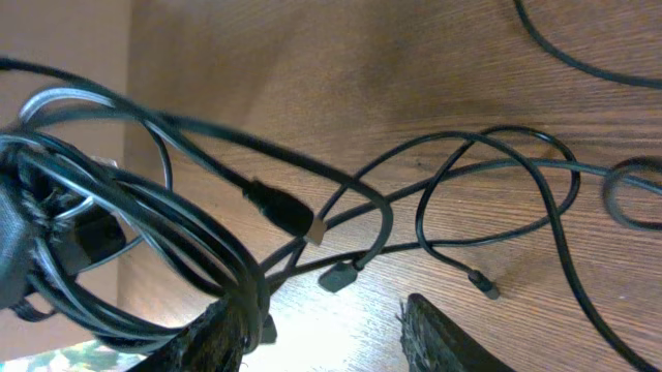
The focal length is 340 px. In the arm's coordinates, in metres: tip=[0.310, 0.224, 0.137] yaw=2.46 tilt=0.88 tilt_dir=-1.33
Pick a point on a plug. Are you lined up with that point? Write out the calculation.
Plug: pixel (479, 279)
Spot straight below the gripper: (501, 254)
Gap right in the picture ≈ -0.012 m
Gap up in the picture ≈ -0.016 m
Picture right, in the arm's axes = (cos(yaw), sin(yaw)) = (cos(2.46), sin(2.46)) = (-0.777, 0.630)
Picture up, in the arm's axes = (-sin(yaw), cos(yaw)) = (-0.630, -0.777)
Move = gap right · picture right + gap up · picture up = -0.012 · (-0.777, 0.630) + (-0.016) · (-0.630, -0.777) = (0.019, 0.005) m
Target = tip + move = (0.310, 0.224) + (0.019, 0.005) = (0.329, 0.229) m
Distance to move = √(0.019² + 0.005²) = 0.01965 m
Lined up (within 0.02 m)? 0.01965 < 0.02, so yes
